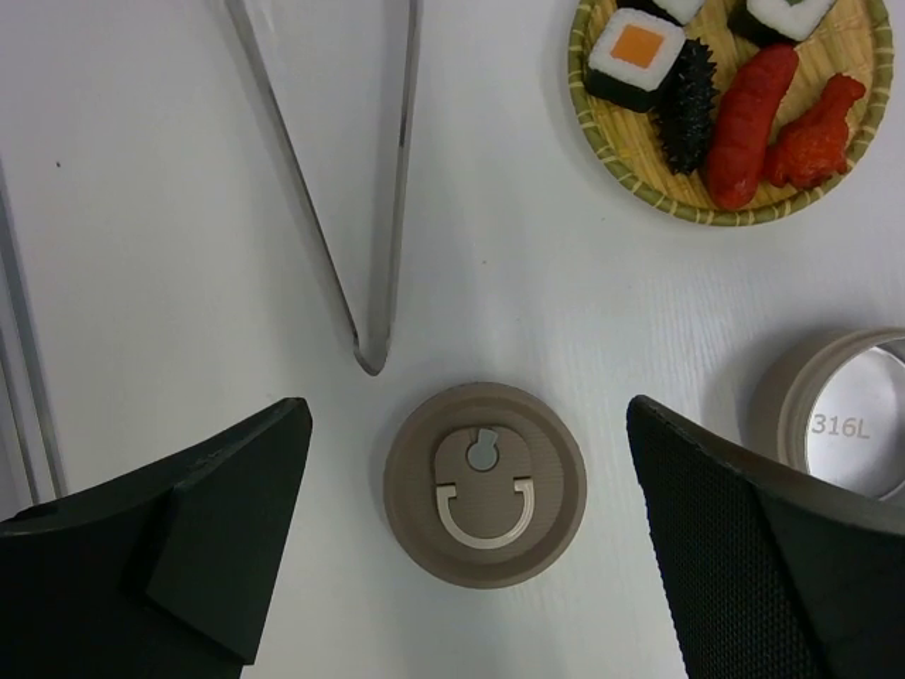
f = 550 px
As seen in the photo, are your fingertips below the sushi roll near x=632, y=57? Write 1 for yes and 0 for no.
1.
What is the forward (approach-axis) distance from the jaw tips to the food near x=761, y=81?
Roughly 20.8 cm ahead of the tips.
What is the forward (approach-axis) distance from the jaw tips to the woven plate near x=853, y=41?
Roughly 24.3 cm ahead of the tips.
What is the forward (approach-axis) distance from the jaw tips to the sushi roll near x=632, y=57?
Roughly 20.6 cm ahead of the tips.
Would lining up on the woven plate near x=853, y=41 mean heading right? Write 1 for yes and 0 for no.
1
